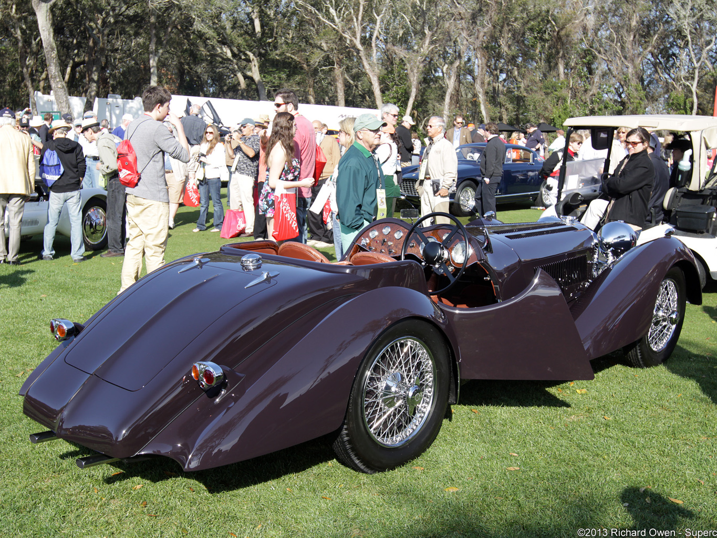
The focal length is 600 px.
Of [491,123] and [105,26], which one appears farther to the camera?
[105,26]

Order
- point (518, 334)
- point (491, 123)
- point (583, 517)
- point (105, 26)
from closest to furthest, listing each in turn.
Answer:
point (583, 517), point (518, 334), point (491, 123), point (105, 26)

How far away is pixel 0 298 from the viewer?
21.2 feet

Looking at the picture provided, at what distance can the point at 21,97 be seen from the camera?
5513 centimetres

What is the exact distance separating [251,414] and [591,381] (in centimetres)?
313

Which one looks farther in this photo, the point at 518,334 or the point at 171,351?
the point at 518,334

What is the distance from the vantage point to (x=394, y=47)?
39985mm

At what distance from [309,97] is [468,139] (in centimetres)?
3256

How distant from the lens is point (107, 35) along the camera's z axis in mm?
42264

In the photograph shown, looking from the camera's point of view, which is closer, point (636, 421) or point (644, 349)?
point (636, 421)

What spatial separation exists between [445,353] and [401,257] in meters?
0.95

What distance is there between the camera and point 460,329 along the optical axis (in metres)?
3.47

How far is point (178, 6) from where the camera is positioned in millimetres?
35821

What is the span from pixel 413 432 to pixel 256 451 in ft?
3.31

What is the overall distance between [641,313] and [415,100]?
1722 inches

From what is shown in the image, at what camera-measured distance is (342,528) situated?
272 cm

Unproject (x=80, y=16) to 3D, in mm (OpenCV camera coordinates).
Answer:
(-18012, -16362, 38571)

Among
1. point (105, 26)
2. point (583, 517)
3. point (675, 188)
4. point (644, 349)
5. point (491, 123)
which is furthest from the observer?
point (105, 26)

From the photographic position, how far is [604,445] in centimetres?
357

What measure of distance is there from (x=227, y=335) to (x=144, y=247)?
382cm

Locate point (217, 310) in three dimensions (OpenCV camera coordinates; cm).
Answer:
(-71, 21, 303)

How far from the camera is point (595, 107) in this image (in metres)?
35.6

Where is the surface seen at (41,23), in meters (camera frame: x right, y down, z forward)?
(-13.03, -10.06, 24.45)
